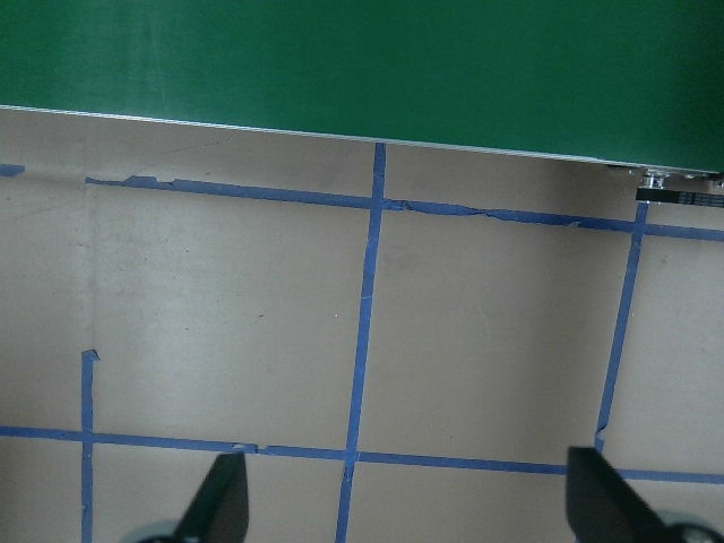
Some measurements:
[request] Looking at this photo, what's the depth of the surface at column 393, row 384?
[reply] approx. 490 mm
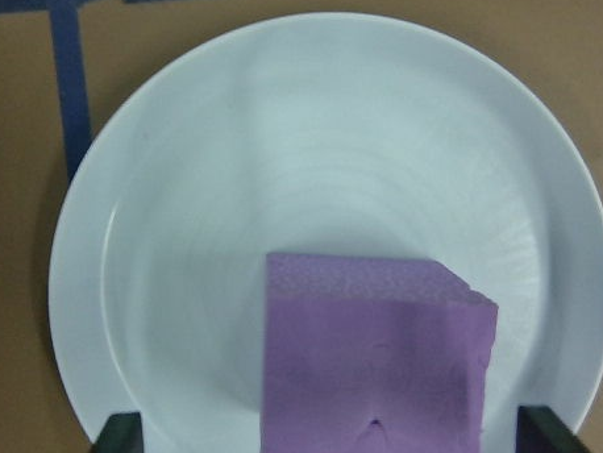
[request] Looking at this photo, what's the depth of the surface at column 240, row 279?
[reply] approx. 230 mm
